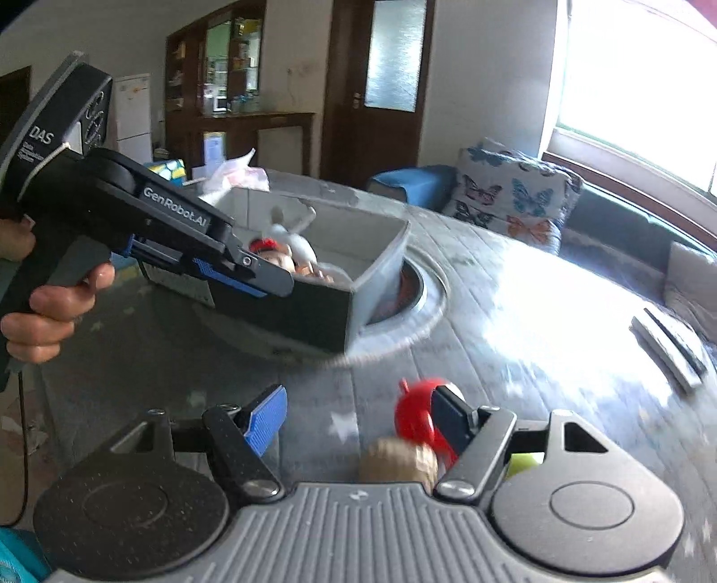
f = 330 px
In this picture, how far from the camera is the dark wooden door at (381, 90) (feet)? I'd estimate 7.2 ft.
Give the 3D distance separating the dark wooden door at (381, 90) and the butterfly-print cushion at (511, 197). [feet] They're about 5.0 ft apart.
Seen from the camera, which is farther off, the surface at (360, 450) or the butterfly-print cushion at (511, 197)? The butterfly-print cushion at (511, 197) is the more distant one.
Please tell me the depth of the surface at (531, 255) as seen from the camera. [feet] Roughly 1.7 ft from the viewpoint.
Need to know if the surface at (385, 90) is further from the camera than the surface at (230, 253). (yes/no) yes
